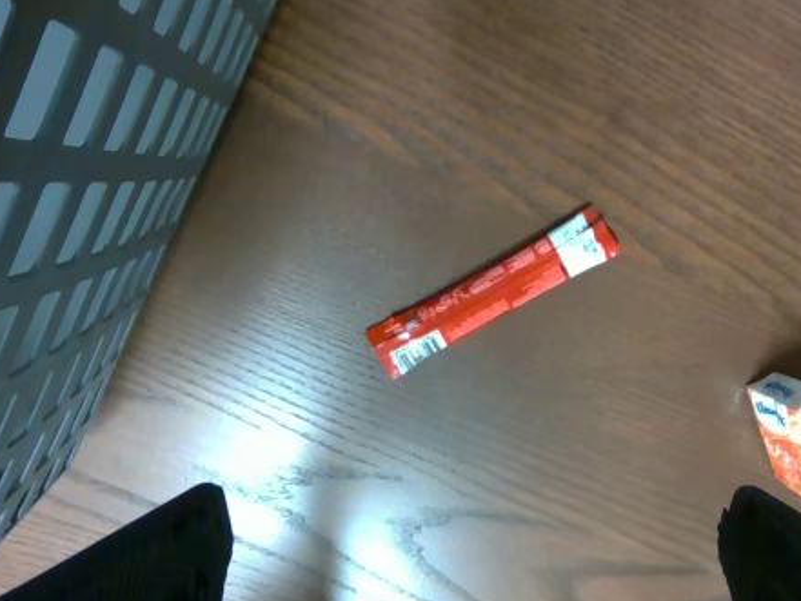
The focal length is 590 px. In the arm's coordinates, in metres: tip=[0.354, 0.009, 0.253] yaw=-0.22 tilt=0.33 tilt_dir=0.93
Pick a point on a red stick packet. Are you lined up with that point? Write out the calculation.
Red stick packet: at (578, 246)
Where the gripper would land: (407, 297)
Offset right in the picture ≈ 0.101 m
Offset up in the picture ≈ 0.032 m
Picture right, in the arm's axes = (cos(yaw), sin(yaw)) = (cos(-0.22), sin(-0.22)) = (0.976, -0.218)
Picture up, in the arm's axes = (-sin(yaw), cos(yaw)) = (0.218, 0.976)
Move = offset right · picture right + offset up · picture up = 0.101 · (0.976, -0.218) + 0.032 · (0.218, 0.976) = (0.106, 0.009) m
Target = tip + move = (0.354, 0.009) + (0.106, 0.009) = (0.460, 0.018) m
Distance to move = √(0.106² + 0.009²) = 0.106 m
Lined up (within 0.02 m)? 0.106 ≥ 0.02, so no
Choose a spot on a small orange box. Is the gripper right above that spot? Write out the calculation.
Small orange box: at (796, 409)
Where the gripper would land: (407, 297)
Offset right in the picture ≈ 0.221 m
Offset up in the picture ≈ -0.060 m
Picture right, in the arm's axes = (cos(yaw), sin(yaw)) = (cos(-0.22), sin(-0.22)) = (0.976, -0.218)
Picture up, in the arm's axes = (-sin(yaw), cos(yaw)) = (0.218, 0.976)
Move = offset right · picture right + offset up · picture up = 0.221 · (0.976, -0.218) + (-0.060) · (0.218, 0.976) = (0.203, -0.107) m
Target = tip + move = (0.354, 0.009) + (0.203, -0.107) = (0.557, -0.098) m
Distance to move = √(0.203² + (-0.107)²) = 0.229 m
Lined up (within 0.02 m)? 0.229 ≥ 0.02, so no
